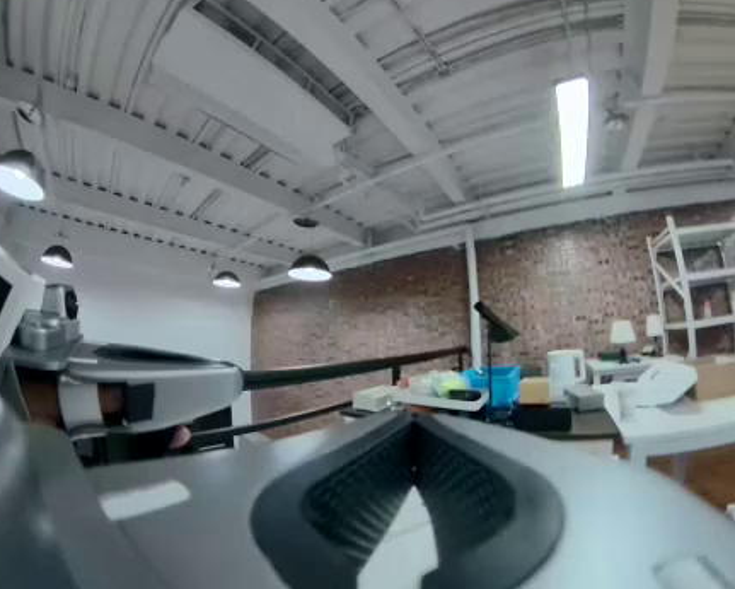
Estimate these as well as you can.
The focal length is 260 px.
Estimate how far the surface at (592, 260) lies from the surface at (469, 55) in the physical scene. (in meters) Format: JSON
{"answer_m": 2.375}
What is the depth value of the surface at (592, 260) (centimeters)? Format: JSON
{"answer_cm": 213.0}
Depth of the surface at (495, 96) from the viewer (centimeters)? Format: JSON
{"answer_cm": 158.2}
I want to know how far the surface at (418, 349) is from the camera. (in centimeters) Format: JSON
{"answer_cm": 345.1}
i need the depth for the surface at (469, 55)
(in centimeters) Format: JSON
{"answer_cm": 129.3}
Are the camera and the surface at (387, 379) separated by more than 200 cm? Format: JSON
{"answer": true}
